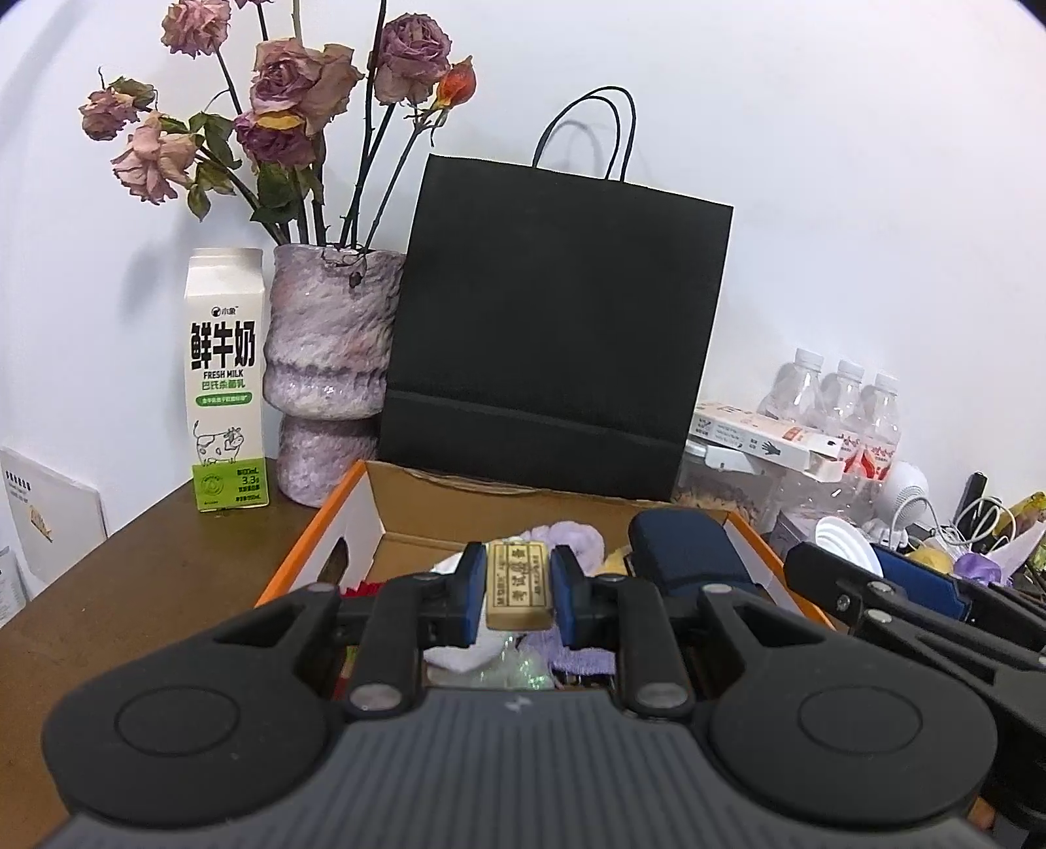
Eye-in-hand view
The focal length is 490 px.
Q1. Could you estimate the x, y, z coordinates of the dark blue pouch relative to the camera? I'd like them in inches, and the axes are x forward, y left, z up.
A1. (10.7, -4.1, -2.6)

